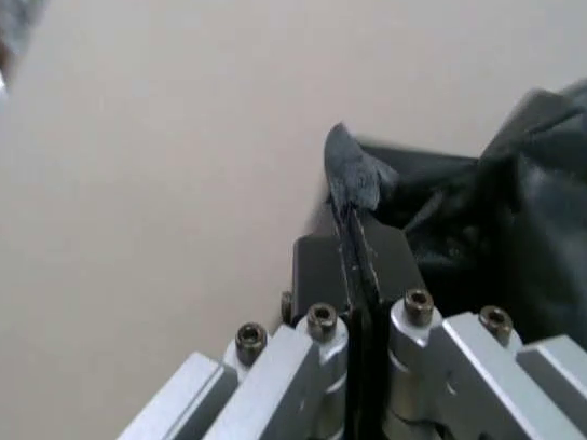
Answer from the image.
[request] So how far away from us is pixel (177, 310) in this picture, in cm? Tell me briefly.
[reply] Pixel (177, 310) lies at roughly 29.4 cm from the camera.
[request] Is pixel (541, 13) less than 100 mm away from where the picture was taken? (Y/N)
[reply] N
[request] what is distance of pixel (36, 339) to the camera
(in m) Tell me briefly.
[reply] Seen from the camera, pixel (36, 339) lies at a depth of 0.326 m.
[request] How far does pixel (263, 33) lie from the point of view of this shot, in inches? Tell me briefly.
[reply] The distance between the lens and pixel (263, 33) is 13.0 in.
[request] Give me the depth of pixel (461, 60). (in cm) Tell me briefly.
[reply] From the lens, pixel (461, 60) is about 27.4 cm away.
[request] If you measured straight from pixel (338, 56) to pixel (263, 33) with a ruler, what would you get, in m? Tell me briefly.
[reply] The distance separating pixel (338, 56) and pixel (263, 33) is roughly 0.076 m.
